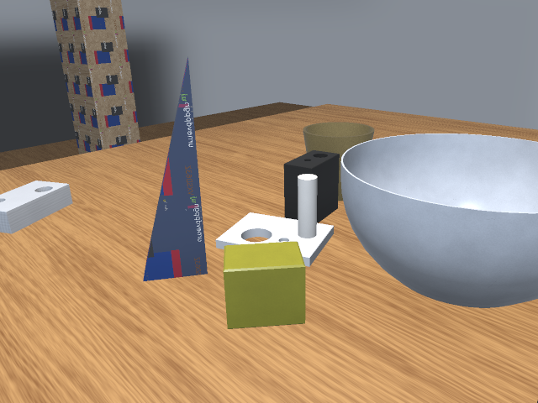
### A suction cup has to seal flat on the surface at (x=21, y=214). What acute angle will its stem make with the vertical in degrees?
~90°.

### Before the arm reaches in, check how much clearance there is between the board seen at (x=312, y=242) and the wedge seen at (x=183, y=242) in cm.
~1.3 cm.

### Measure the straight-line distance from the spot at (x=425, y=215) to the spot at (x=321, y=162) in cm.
~19.8 cm.

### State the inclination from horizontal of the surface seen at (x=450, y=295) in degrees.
~50°.

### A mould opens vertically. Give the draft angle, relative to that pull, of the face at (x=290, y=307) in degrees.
~0°.

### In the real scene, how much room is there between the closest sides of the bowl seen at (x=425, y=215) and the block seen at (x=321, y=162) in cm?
~4.8 cm.

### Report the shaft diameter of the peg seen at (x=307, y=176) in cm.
~1.8 cm.

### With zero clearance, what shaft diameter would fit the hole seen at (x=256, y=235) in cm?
~3.1 cm.

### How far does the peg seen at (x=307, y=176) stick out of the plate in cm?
~6.0 cm.

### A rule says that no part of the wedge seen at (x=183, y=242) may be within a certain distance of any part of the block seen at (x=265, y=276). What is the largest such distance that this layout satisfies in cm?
~4.6 cm.

